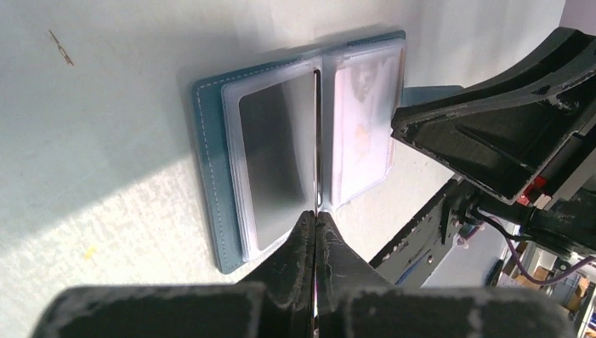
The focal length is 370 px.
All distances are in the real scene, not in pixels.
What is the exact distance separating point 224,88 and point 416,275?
359 millimetres

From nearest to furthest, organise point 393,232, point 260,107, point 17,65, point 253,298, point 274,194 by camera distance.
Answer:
point 253,298
point 17,65
point 260,107
point 274,194
point 393,232

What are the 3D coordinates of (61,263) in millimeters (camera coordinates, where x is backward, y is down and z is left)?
(-137, 34, 86)

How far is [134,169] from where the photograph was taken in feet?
0.475

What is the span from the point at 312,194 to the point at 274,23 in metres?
0.094

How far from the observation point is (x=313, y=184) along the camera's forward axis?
0.683ft

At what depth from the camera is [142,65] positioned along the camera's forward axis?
0.133 m

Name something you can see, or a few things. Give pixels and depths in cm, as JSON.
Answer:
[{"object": "holder", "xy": [213, 164], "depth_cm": 16.4}]

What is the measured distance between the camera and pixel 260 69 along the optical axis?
16.4cm

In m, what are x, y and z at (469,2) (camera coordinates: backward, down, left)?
(-0.293, -0.138, -0.142)

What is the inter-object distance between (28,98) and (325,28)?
0.434ft

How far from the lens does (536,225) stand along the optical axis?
393 mm

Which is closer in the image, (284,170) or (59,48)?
(59,48)

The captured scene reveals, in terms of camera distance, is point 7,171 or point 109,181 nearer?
point 7,171

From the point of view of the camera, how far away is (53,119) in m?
0.120

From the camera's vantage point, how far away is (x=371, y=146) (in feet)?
0.763

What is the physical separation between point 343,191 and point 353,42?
0.088 meters

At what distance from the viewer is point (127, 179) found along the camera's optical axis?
144mm
